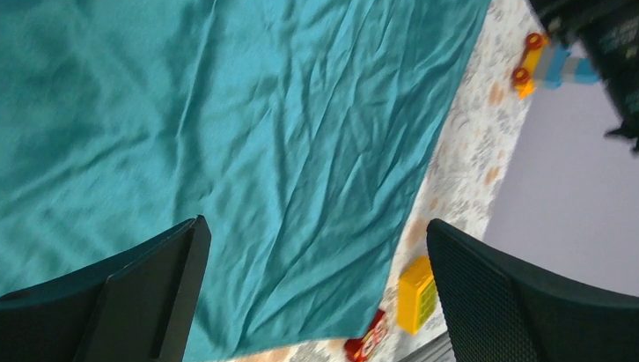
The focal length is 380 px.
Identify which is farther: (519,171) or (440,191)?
(519,171)

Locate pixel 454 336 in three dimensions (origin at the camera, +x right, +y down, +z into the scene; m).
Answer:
(0.042, 0.048, 0.118)

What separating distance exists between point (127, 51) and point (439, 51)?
339 mm

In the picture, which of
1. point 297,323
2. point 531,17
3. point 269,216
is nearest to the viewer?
point 269,216

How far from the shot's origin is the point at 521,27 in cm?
60.9

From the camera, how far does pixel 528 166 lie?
83.5cm

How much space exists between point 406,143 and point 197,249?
0.332 metres

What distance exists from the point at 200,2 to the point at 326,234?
0.753 feet

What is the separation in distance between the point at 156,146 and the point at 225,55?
67 mm

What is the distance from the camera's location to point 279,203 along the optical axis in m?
0.298

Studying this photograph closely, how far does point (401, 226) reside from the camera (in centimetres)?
48.3

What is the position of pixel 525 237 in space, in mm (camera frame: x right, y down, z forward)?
(456, 124, 831)

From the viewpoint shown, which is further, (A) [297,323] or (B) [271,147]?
(A) [297,323]

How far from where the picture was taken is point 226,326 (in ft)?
0.970

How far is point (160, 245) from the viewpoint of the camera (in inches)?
4.30

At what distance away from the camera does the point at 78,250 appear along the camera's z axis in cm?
19.5

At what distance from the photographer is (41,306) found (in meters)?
0.062

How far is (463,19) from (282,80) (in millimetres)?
288

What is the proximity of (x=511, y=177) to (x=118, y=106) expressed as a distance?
0.848 m

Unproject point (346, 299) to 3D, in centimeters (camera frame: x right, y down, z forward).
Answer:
(3.0, 13.4, 43.0)

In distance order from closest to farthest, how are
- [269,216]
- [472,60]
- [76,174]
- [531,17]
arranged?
[76,174] < [269,216] < [472,60] < [531,17]

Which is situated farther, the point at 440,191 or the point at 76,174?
the point at 440,191

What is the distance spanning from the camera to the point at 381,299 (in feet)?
1.675
